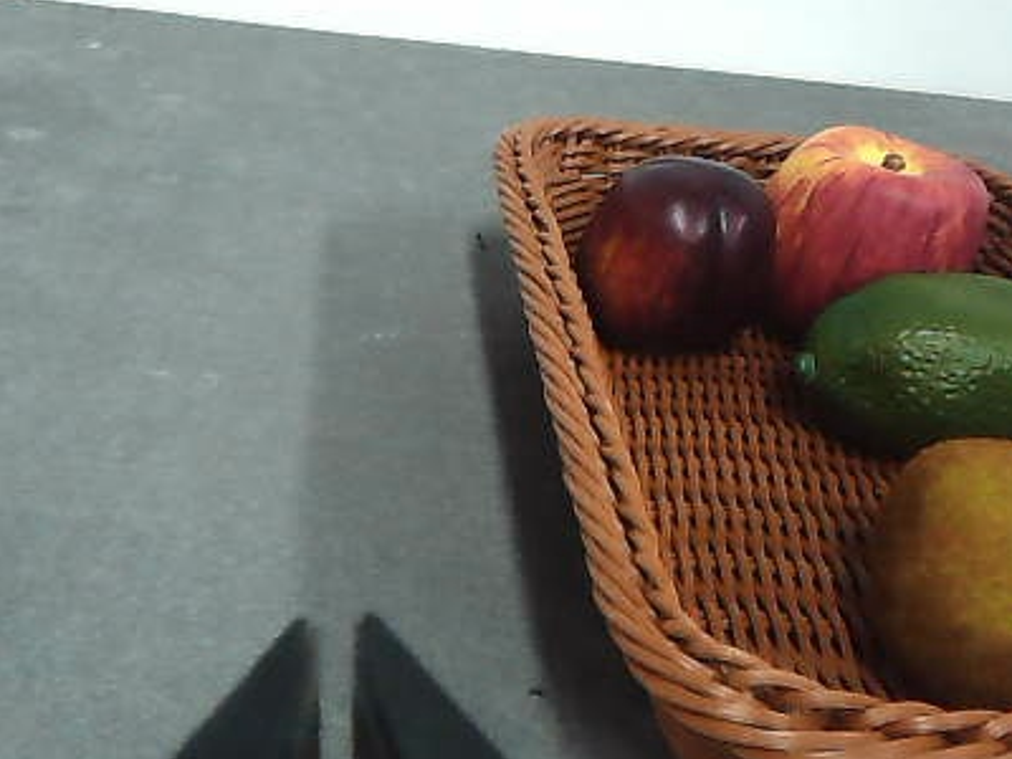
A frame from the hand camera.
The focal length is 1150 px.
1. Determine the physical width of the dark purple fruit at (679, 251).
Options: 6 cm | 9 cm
6 cm
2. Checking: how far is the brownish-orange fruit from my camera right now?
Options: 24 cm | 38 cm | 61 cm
24 cm
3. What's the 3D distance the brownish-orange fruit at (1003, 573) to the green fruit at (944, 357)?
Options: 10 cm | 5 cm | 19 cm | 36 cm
10 cm
